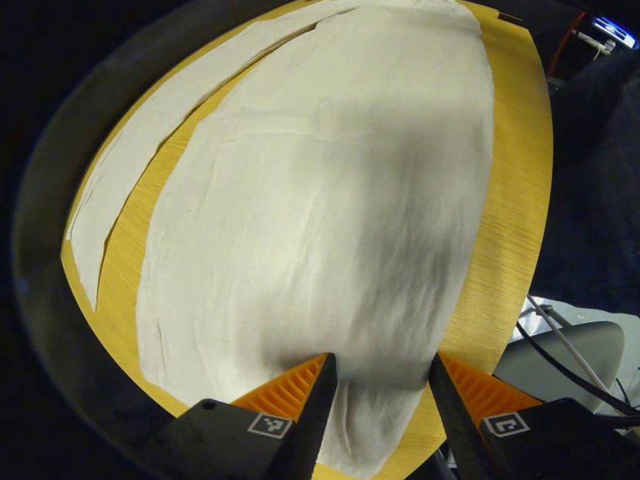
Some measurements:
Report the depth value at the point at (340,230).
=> About 15.8 centimetres.
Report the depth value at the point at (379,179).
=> About 16.1 centimetres.
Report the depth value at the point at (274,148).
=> About 18.8 centimetres.
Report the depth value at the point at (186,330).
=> About 18.7 centimetres.
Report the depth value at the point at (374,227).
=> About 15.3 centimetres.
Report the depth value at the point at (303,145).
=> About 18.0 centimetres.
